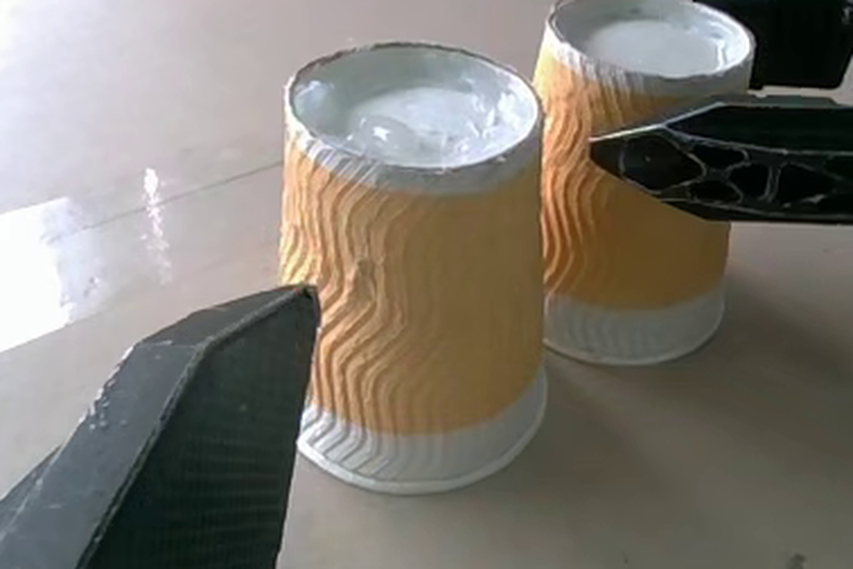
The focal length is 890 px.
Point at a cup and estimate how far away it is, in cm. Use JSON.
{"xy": [416, 141], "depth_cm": 18.7}
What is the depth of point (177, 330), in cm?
8.0
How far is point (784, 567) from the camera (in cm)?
21.0
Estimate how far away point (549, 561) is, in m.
0.205
